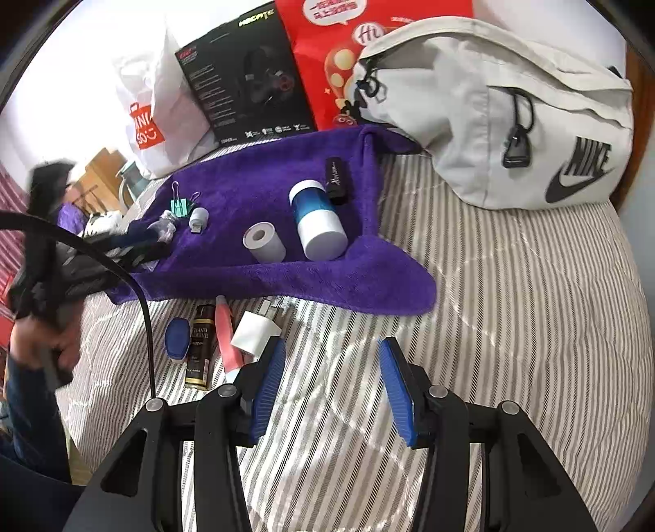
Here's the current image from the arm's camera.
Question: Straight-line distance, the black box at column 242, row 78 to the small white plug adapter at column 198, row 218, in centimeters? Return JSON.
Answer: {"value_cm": 23.7}

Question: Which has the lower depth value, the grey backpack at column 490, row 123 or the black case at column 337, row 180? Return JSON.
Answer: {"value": "grey backpack"}

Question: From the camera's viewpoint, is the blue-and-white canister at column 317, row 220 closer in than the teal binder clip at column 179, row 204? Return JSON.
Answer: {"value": true}

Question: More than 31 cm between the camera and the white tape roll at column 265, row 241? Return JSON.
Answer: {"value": false}

